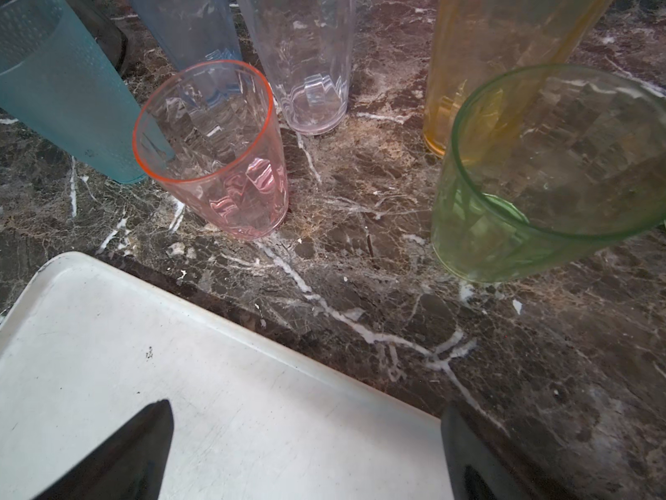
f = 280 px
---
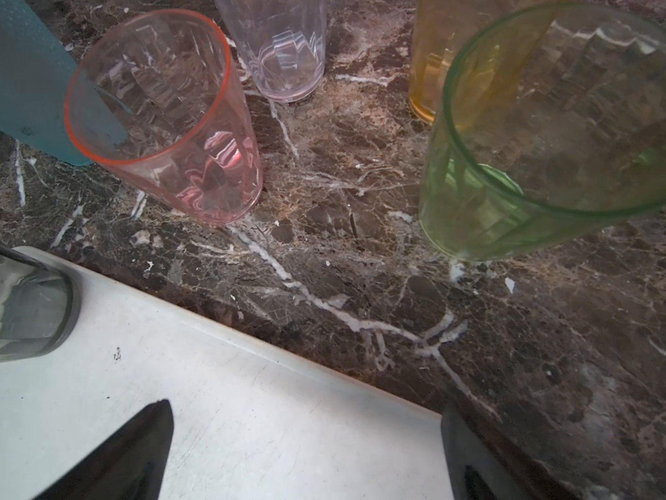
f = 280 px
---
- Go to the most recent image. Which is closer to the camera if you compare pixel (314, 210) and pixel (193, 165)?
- Pixel (193, 165).
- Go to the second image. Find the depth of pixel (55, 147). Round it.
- The camera is 20 cm from pixel (55, 147).
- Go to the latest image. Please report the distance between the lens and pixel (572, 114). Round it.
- About 14 cm.
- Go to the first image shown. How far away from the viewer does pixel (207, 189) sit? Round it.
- The camera is 14 cm from pixel (207, 189).
